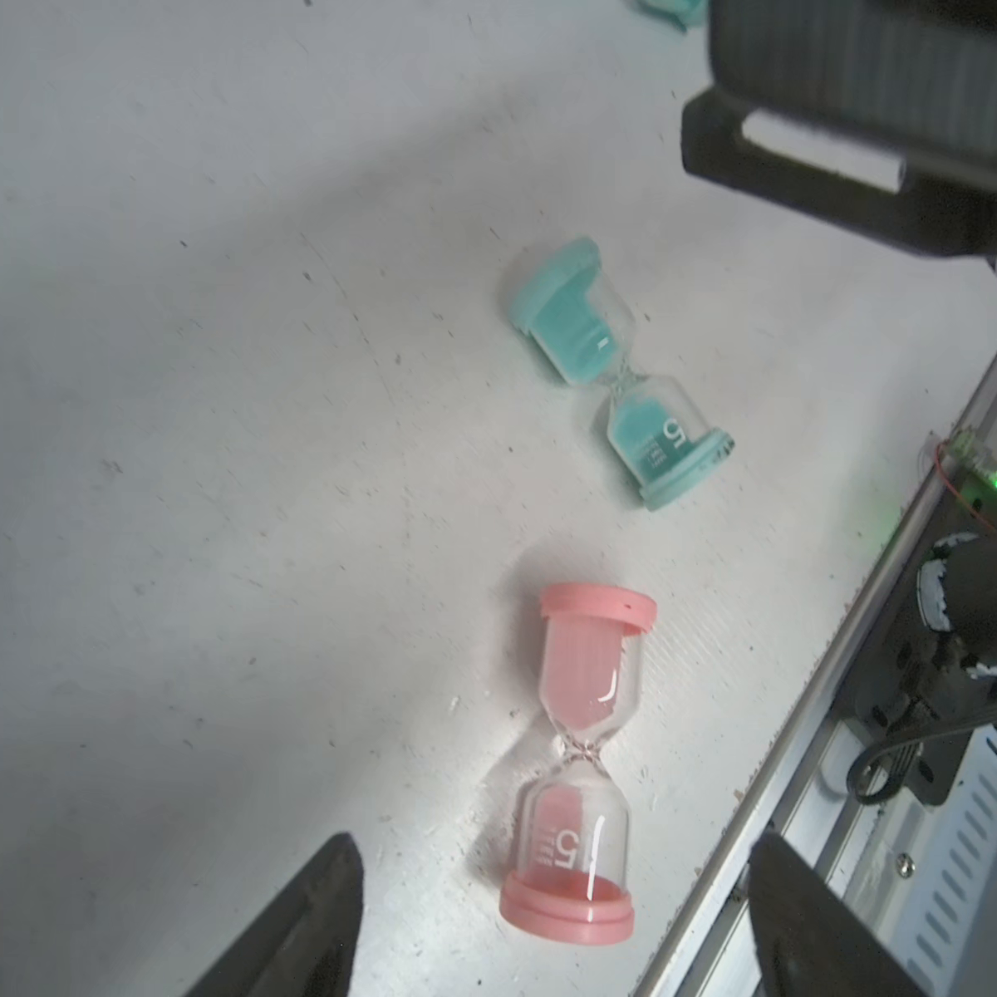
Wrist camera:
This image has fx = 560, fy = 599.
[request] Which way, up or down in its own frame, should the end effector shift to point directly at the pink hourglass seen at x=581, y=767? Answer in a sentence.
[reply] To aim directly at the pink hourglass seen at x=581, y=767, the end effector must shift, in its own frame, down.
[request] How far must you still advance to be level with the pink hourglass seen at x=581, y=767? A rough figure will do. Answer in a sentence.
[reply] Projected onto the approach axis, the distance from the fingertips to the pink hourglass seen at x=581, y=767 comes to 0.08 m.
